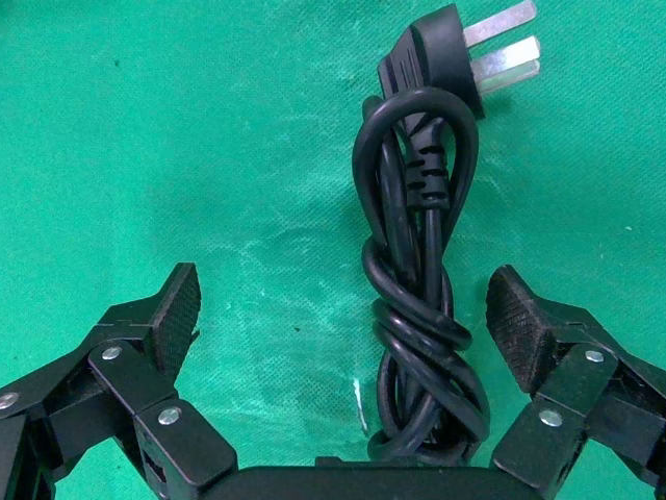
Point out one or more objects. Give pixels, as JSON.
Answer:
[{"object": "cable", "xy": [421, 314]}]

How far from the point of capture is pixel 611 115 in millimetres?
159

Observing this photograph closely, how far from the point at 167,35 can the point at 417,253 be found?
127 mm

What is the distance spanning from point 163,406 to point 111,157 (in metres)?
0.13

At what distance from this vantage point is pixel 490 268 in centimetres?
16.9

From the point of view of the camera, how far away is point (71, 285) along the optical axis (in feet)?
0.61

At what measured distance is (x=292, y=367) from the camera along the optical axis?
178mm

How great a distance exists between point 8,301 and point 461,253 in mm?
192

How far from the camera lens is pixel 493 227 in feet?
0.55

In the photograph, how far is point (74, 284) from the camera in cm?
18.6

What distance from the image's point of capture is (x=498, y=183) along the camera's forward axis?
0.17 m

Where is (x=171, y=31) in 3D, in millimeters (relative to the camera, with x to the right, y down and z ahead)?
(-62, -83, 170)

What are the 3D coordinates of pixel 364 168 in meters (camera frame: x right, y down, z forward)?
(0.009, -0.023, 0.129)

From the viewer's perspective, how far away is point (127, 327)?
118 millimetres
